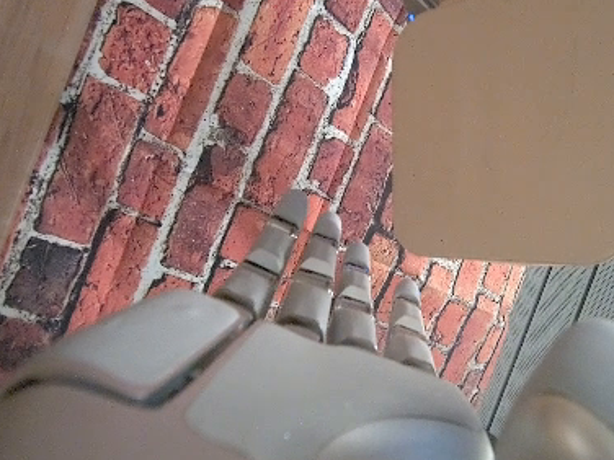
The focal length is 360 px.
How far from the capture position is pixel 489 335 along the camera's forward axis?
27.39 inches

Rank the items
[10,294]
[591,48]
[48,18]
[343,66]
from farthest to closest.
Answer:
[343,66] > [10,294] > [48,18] > [591,48]

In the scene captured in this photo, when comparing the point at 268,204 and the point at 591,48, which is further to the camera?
the point at 268,204

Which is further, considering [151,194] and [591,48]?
[151,194]

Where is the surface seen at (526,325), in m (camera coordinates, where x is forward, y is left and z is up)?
(1.377, -0.945, -0.378)

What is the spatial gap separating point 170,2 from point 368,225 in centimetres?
37.5

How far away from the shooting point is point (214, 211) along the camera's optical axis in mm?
578

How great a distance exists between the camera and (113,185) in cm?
54.2

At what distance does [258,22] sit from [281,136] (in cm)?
13.8

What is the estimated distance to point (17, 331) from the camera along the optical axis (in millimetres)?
521

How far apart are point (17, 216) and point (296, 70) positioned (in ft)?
1.237

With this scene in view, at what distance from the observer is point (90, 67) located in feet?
1.690

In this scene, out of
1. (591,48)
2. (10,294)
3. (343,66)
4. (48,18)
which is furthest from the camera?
(343,66)

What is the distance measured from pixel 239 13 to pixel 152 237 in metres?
0.304

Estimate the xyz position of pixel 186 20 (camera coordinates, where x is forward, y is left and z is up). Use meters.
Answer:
(0.536, 0.143, 0.245)

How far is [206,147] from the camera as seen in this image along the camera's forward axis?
562 millimetres

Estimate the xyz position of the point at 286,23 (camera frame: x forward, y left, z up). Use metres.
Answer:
(0.556, 0.020, 0.266)

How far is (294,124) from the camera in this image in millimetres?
574

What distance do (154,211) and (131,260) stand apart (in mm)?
68

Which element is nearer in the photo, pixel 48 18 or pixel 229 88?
pixel 48 18

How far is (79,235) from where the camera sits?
537 millimetres

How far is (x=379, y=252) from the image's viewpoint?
616 millimetres

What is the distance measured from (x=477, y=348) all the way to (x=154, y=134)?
2.187ft
